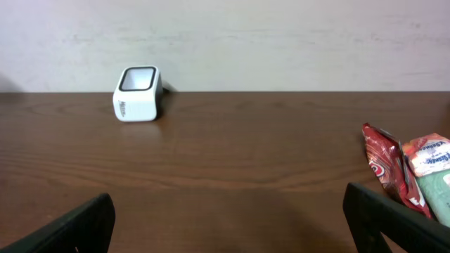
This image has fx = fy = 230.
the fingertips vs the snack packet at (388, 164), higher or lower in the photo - lower
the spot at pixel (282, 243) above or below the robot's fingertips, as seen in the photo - below
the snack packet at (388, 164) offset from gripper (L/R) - right: 24.0 cm
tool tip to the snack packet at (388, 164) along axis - 20.7 cm
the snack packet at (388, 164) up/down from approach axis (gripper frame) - down: 11.8 cm
